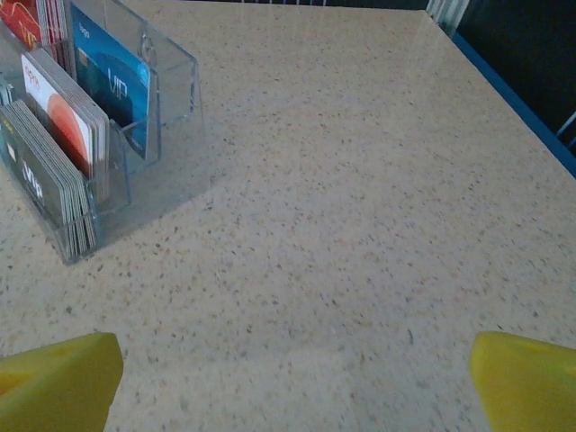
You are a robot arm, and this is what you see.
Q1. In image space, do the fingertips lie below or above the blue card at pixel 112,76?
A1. Below.

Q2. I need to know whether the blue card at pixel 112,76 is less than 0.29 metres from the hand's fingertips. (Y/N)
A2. Y.

